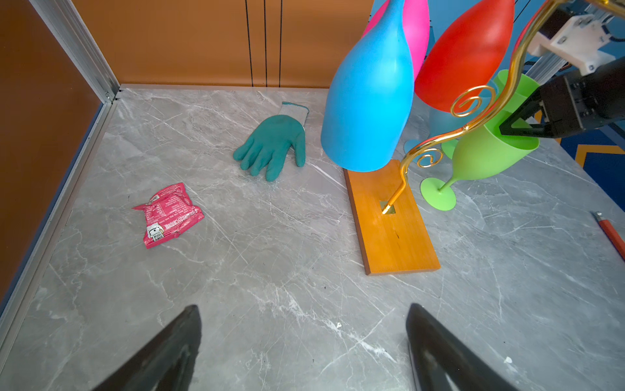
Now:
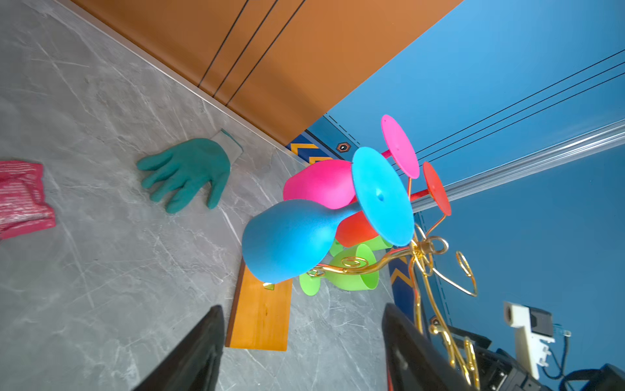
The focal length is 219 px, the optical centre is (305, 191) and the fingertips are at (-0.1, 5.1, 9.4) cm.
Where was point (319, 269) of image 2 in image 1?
[430, 149]
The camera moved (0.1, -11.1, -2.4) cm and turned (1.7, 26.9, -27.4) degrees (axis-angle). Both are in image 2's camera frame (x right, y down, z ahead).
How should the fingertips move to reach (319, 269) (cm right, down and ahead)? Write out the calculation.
Match in image 1: (430, 149)
Lens distortion: small, but non-square pixels can throw off triangulation
Depth by eye ≈ 33.6 cm
Right of the camera ≈ 2.2 cm
Down from the camera ≈ 11.1 cm
From the fingertips = (right, down, depth) - fingertips = (2.2, 11.1, 33.6) - (-0.1, 5.1, 9.4) = (2.3, 6.0, 24.2) cm
Would closing now pinch that exact spot? no
